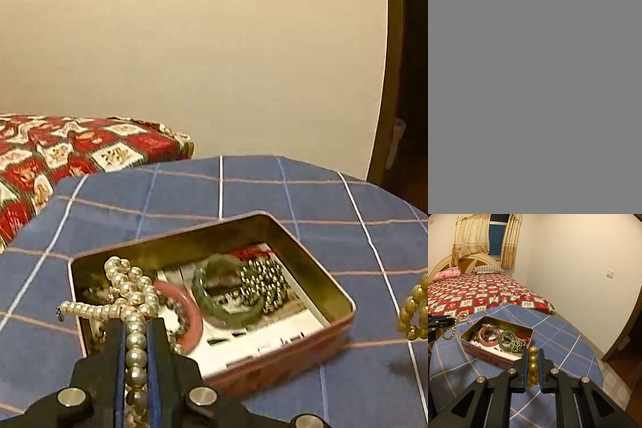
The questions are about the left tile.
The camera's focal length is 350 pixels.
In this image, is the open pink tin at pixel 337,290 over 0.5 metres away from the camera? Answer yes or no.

no

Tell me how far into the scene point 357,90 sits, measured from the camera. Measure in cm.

about 126.6 centimetres

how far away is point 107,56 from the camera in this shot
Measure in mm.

about 1601 millimetres

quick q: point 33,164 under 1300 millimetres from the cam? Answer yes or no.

yes

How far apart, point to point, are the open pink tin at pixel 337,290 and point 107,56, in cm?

about 171.3 centimetres

